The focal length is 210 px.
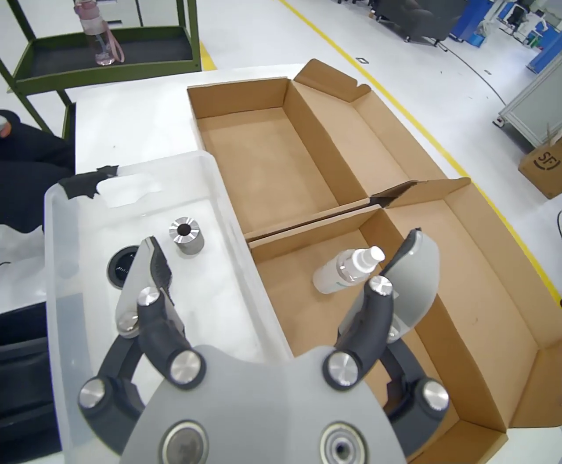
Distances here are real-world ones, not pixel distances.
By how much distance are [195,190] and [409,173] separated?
437mm

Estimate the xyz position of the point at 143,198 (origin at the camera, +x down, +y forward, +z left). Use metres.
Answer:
(-0.036, 0.300, 0.187)

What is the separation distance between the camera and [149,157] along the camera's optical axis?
381mm

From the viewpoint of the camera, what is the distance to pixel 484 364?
0.756 feet

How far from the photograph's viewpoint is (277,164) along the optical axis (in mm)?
405

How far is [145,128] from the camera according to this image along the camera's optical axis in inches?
16.14

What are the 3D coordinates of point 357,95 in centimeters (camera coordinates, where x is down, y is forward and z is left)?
(-32.5, 51.6, -21.3)

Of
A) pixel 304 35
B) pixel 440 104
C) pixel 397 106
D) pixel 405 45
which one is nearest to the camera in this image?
pixel 397 106

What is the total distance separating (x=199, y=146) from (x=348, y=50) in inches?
93.14

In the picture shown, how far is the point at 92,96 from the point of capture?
434mm

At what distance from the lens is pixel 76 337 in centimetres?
24.7

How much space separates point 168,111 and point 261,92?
0.200 m

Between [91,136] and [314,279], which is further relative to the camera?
[91,136]

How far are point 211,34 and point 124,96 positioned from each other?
6.118 ft

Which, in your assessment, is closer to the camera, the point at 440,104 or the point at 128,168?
the point at 128,168

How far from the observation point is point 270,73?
53.9 centimetres

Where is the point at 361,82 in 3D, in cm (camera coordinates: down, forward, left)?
(-119.2, 171.5, -75.0)

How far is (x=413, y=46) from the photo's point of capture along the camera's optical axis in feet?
7.763

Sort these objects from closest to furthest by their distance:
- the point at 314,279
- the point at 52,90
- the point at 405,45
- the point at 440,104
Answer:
the point at 314,279 → the point at 52,90 → the point at 440,104 → the point at 405,45

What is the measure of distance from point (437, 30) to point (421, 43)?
0.705 ft

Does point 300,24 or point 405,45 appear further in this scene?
point 405,45

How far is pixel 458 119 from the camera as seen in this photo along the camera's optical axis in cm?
173.1

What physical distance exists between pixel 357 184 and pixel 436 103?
7.340 ft
